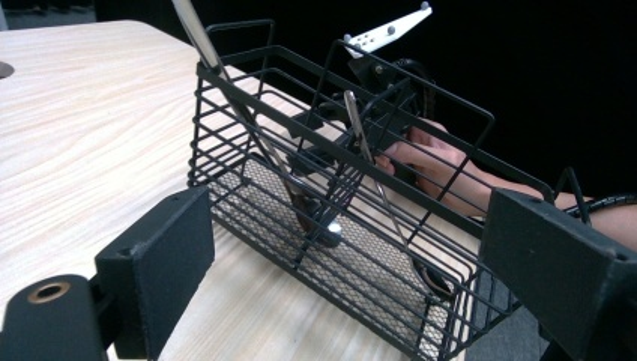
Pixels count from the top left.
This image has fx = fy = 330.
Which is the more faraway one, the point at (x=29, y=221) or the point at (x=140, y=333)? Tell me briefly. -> The point at (x=29, y=221), I'd say.
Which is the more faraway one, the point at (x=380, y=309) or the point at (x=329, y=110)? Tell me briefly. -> The point at (x=329, y=110), I'd say.
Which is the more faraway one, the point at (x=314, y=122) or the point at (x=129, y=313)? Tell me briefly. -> The point at (x=314, y=122), I'd say.
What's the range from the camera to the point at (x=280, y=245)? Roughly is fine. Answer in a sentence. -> I'd estimate 26 cm.
